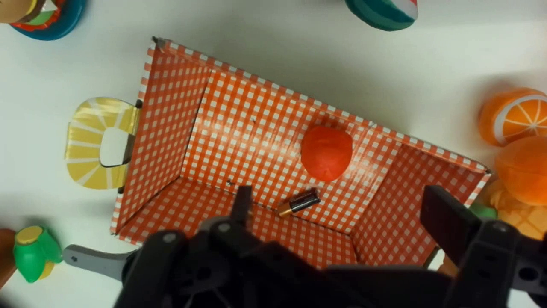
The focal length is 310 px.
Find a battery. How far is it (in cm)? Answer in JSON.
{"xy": [299, 202], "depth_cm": 34.7}
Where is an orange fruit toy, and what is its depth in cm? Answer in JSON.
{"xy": [327, 153], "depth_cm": 28.8}
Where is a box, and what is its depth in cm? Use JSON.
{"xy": [233, 115], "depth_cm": 32.5}
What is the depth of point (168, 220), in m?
0.308
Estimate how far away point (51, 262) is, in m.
0.410
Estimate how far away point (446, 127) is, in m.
0.319
